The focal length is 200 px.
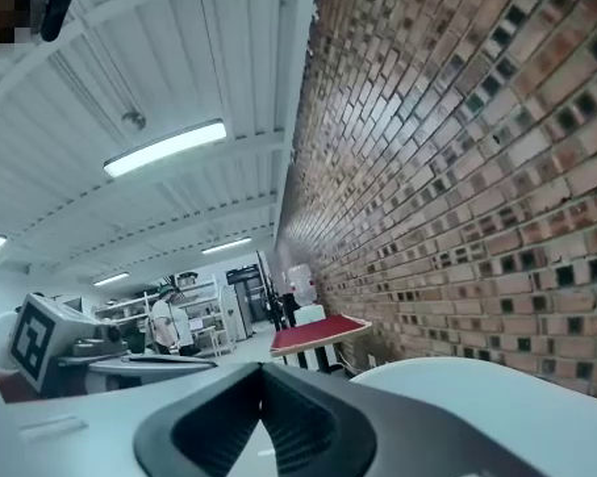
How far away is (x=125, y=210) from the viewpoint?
241.9 cm

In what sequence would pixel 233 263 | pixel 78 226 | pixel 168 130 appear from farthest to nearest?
1. pixel 233 263
2. pixel 78 226
3. pixel 168 130

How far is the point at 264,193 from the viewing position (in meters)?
3.66

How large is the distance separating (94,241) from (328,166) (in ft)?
14.00

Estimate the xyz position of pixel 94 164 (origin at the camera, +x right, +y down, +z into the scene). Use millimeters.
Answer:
(-2177, -928, 1479)

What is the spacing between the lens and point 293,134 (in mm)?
1865

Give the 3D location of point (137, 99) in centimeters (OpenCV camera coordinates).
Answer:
(-129.3, -127.3, 122.1)

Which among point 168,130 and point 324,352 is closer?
point 324,352

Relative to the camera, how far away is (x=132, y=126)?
1106mm

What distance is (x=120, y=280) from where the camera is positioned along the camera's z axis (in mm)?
3739

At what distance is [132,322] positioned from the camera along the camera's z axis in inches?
142.00

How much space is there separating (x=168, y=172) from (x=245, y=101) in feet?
3.71

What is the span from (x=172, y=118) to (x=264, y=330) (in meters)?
4.45

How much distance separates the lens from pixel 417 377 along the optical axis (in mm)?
569

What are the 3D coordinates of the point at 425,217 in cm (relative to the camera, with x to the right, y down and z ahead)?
(49.0, -9.0, 73.5)

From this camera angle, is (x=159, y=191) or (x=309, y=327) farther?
(x=159, y=191)

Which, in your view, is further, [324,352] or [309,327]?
[309,327]

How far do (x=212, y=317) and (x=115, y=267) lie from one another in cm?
293.3

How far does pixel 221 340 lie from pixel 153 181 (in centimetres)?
370.6

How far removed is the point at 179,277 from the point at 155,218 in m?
1.82

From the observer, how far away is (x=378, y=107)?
0.80 m

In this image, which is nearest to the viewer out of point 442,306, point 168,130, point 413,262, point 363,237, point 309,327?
point 442,306

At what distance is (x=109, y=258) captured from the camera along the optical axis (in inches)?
128.82
